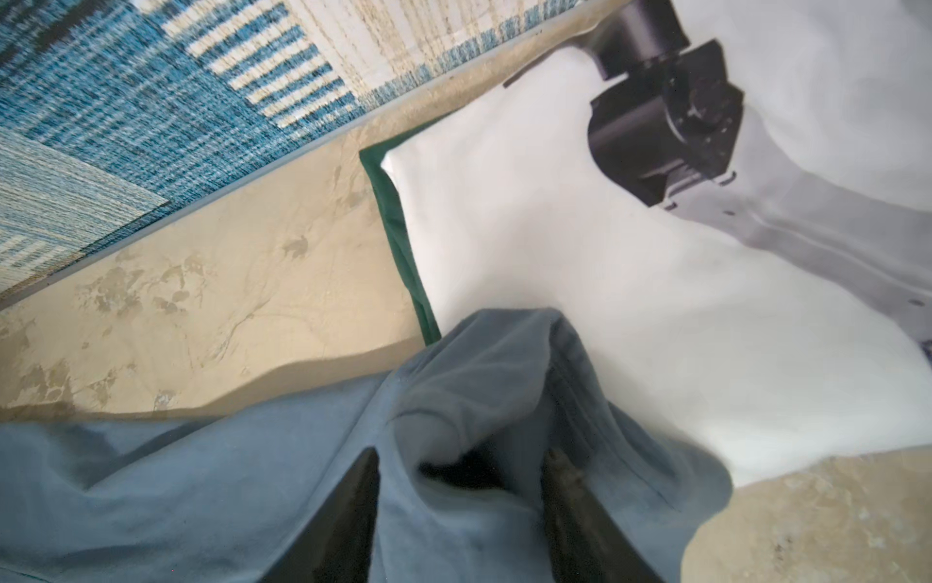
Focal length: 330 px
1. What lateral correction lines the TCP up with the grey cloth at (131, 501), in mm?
234mm left, approximately.
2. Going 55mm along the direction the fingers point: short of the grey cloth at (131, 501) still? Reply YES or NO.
YES
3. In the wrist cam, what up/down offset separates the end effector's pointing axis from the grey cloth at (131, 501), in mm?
Around 145mm down, I think.
